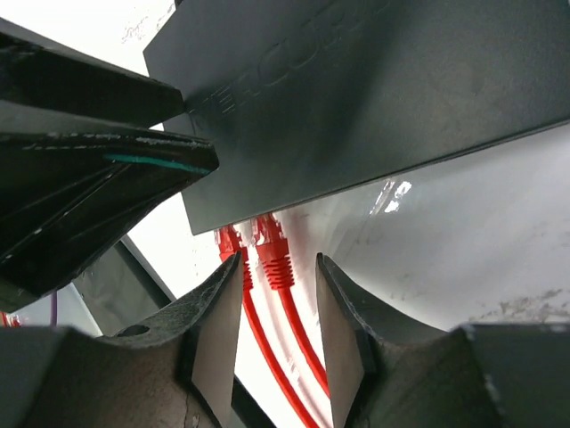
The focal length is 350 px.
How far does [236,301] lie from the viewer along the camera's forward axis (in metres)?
0.12

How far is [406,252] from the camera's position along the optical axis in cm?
12.9

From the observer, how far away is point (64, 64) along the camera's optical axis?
12.5 centimetres

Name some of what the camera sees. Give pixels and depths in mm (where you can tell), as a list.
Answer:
- bendy cord [305, 339]
- red plug [272, 251]: 152 mm

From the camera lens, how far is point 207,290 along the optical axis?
0.10m

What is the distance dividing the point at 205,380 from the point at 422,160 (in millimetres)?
77

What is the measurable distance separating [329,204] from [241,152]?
0.04m

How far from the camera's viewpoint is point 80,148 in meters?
0.10

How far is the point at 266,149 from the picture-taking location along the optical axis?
132 mm

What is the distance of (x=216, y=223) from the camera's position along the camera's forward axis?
161 millimetres

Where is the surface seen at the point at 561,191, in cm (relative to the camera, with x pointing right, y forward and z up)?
(7.7, 9.6, 0.7)

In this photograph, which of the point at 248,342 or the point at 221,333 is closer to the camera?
the point at 221,333

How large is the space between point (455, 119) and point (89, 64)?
0.13 m

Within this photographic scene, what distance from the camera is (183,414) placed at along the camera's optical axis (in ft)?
0.22

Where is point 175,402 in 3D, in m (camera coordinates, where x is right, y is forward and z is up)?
(-0.019, 0.061, -0.033)

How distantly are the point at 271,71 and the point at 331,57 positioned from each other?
0.085 feet

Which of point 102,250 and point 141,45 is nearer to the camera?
point 102,250

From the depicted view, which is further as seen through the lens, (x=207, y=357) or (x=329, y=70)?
(x=329, y=70)
